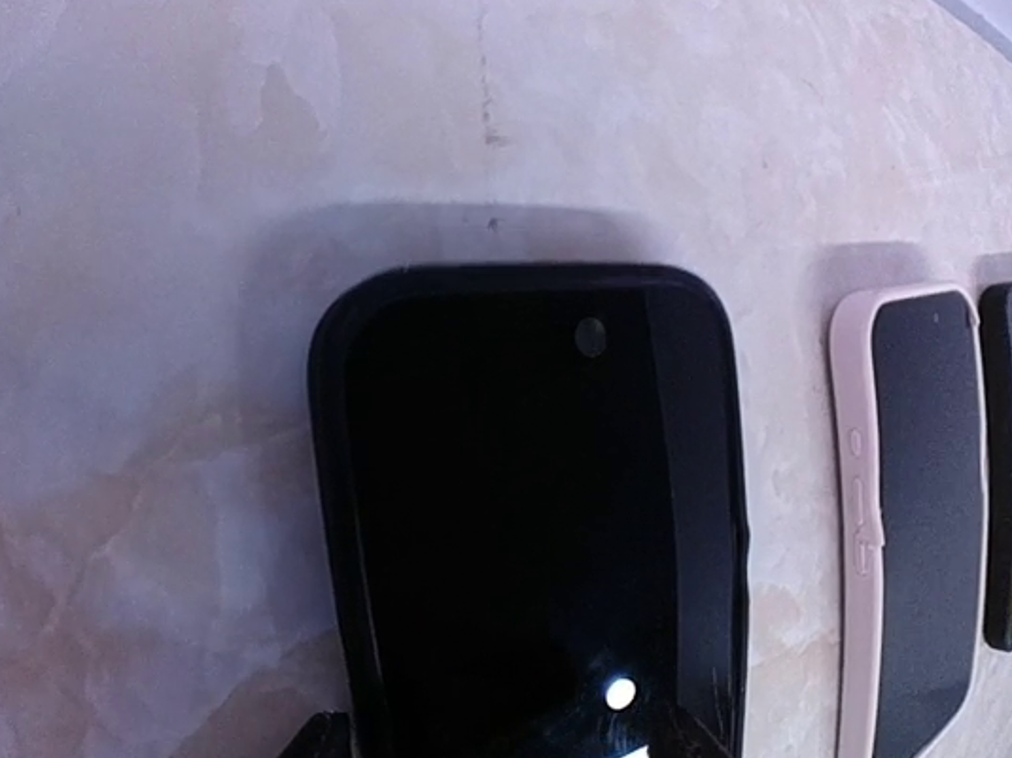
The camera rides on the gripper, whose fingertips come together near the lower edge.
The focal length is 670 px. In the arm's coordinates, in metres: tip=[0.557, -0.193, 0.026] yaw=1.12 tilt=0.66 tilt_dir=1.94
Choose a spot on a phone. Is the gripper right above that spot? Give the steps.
Phone: at (903, 343)
Going straight down, the gripper lands at: (485, 729)
Offset right in the image ≈ 0.118 m
Offset up in the image ≈ 0.066 m
Image right, in the arm's axes = (cos(yaw), sin(yaw)) = (cos(1.12), sin(1.12)) = (0.436, 0.900)
Image up, in the arm's axes = (-sin(yaw), cos(yaw)) = (-0.900, 0.436)
Move = offset right · image right + offset up · image up = 0.118 · (0.436, 0.900) + 0.066 · (-0.900, 0.436) = (-0.008, 0.135) m
Goal = tip + move = (0.557, -0.193) + (-0.008, 0.135) = (0.549, -0.058) m
Distance to move = √((-0.008)² + 0.135²) = 0.135 m
Lined up (within 0.02 m)? 0.135 ≥ 0.02, so no
